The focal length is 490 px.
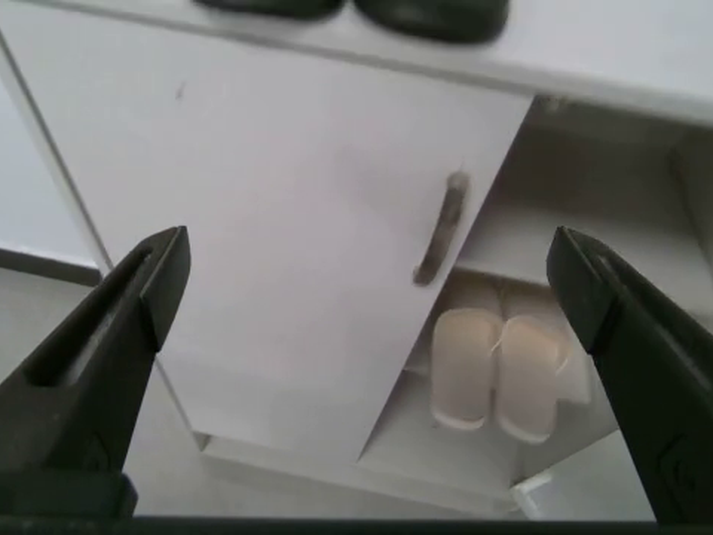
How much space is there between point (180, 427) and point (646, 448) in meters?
0.74

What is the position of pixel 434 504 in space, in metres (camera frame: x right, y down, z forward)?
(0.111, 0.338, 0.696)

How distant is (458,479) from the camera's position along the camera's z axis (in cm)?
62.1

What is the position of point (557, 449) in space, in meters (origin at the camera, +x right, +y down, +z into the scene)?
(0.232, 0.210, 0.566)

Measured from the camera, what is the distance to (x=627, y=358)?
0.321 ft

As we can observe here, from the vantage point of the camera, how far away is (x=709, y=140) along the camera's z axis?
384mm

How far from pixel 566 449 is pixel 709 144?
34.5cm

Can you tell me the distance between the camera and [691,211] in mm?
399

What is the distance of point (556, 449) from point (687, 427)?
1.813ft

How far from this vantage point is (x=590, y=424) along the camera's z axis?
50.7 centimetres

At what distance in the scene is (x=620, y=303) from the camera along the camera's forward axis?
10.1 cm

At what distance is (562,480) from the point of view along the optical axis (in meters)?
0.55

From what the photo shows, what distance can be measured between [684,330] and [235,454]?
710 mm

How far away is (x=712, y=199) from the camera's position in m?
0.38
